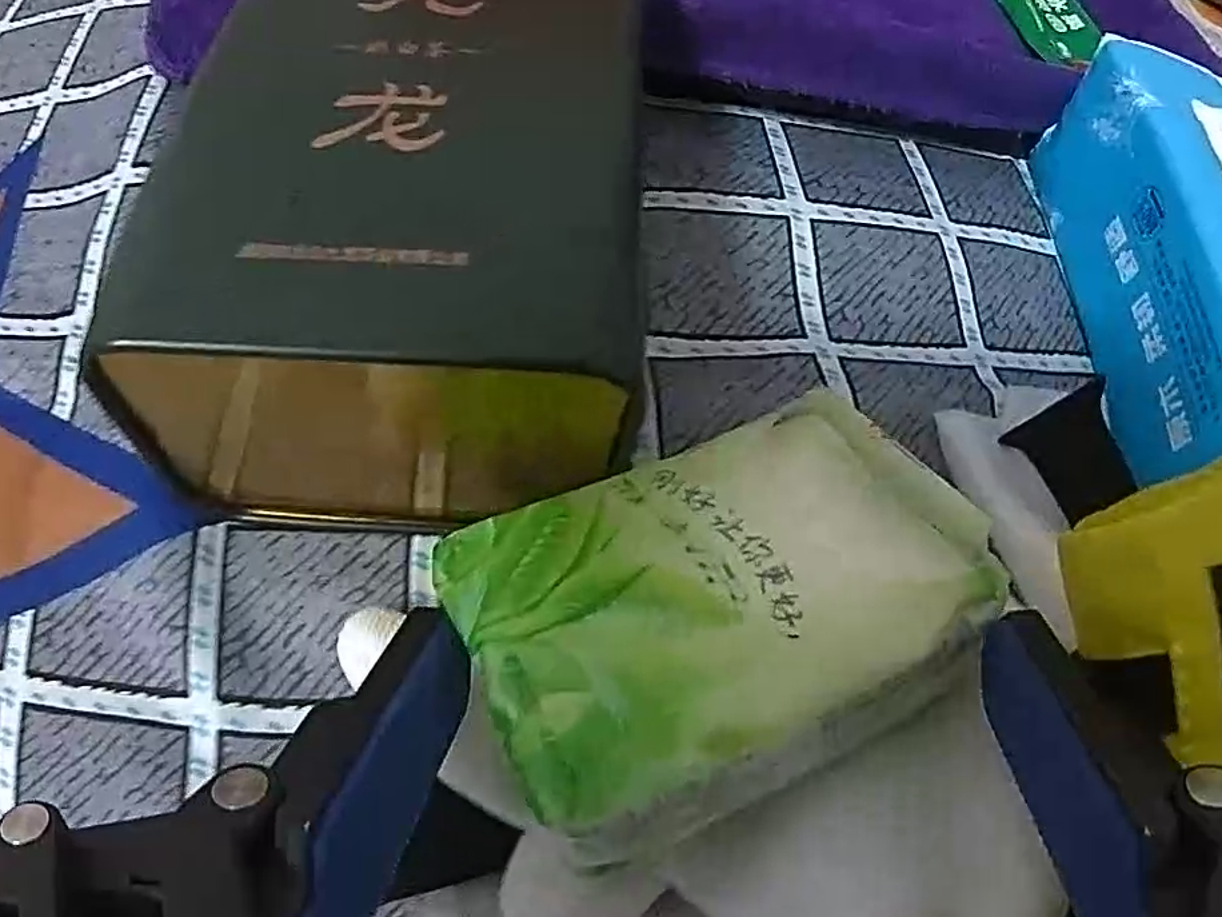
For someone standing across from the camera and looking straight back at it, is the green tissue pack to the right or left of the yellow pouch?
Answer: Right
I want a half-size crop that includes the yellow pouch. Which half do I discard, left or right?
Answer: Left
